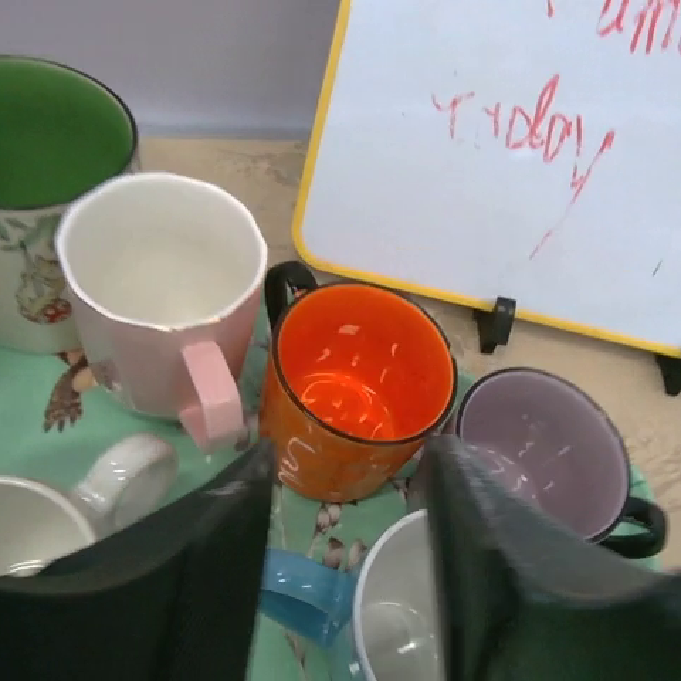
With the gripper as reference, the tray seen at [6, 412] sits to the left.
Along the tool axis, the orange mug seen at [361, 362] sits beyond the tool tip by 5 inches.
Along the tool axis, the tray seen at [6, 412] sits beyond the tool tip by 4 inches.
